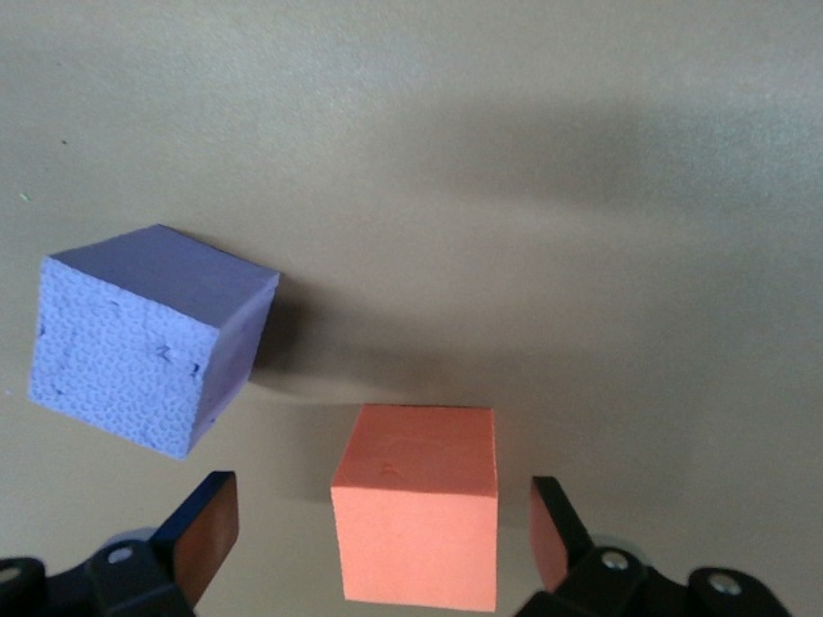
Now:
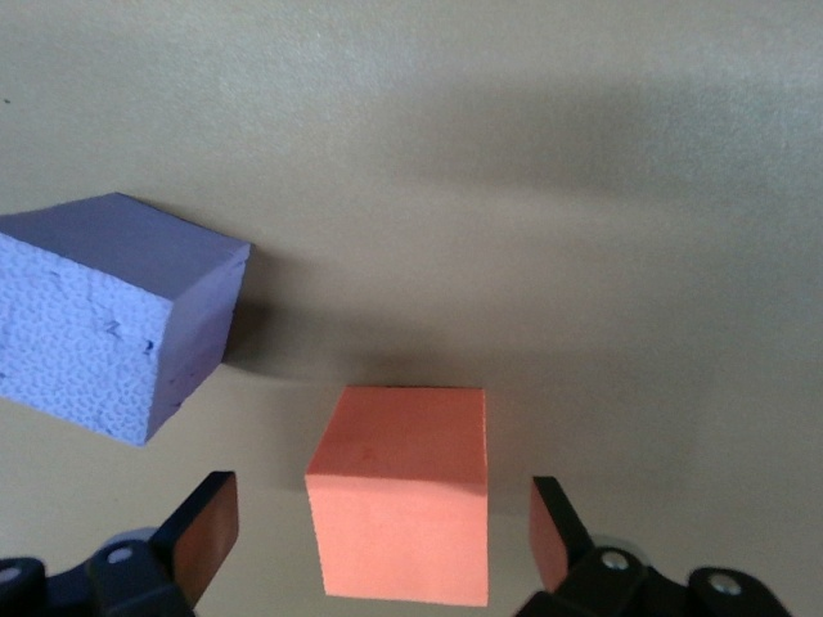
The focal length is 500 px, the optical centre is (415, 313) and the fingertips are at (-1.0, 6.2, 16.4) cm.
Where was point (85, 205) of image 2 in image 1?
[134, 237]
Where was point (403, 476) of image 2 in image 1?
[419, 488]
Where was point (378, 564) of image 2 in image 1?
[395, 571]
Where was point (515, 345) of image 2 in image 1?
[522, 367]
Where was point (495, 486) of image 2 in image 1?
[505, 500]
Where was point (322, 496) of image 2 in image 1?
[344, 507]
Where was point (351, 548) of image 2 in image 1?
[371, 555]
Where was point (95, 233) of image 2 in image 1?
[147, 265]
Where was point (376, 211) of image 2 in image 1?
[395, 235]
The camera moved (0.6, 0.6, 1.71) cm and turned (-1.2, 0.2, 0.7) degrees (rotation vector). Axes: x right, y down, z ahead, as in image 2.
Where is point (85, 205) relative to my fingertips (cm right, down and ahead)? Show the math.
Match in image 1: (134, 237)
Lens distortion: small
With the camera's turn undone = (134, 237) rotated by (1.2, -0.2, -0.7) degrees = (130, 230)
Disparity in x = 130 − 85 = 45 px
Pixels from centre = 130 − 415 = -285 px
Depth = (focal length × move right − pixels from centre × move ahead) ÷ disparity = (500 × 0.6 − (-285) × 1.71) ÷ 45 = (300 − (-487.35)) ÷ 45 = 787.35 ÷ 45 = 17.5 cm
Right of the camera ≈ -11.7 cm
Down from the camera ≈ -3.9 cm
From the fingertips = (right, down, depth) − fingertips = (-11.7, -3.9, 17.5) − (-1.0, 6.2, 16.4) = (-10.7, -10.1, 1.1) cm
Is that point where the fingertips would close? no
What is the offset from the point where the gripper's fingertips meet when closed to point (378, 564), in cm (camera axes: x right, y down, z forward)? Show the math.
Match in image 1: (395, 571)
Lens distortion: small
With the camera's turn undone = (395, 571) rotated by (1.2, -0.2, -0.7) degrees = (397, 558)
Disparity in x = 397 − 378 = 19 px
Pixels from centre = 397 − 415 = -18 px
Depth = (focal length × move right − pixels from centre × move ahead) ÷ disparity = (500 × 0.6 − (-18) × 1.71) ÷ 19 = (300 − (-30.78)) ÷ 19 = 330.78 ÷ 19 = 17.4 cm
Right of the camera = (x − centre x) × depth ÷ focal length = (378 − 415) × 17.4 ÷ 500 = -1.3 cm
Down from the camera = (y − centre y) × depth ÷ focal length = (564 − 313) × 17.4 ÷ 500 = 8.7 cm
From the fingertips = (right, down, depth) − fingertips = (-1.3, 8.7, 17.4) − (-1.0, 6.2, 16.4) = (-0.3, 2.5, 1.0) cm
Is that point where the fingertips would close? no
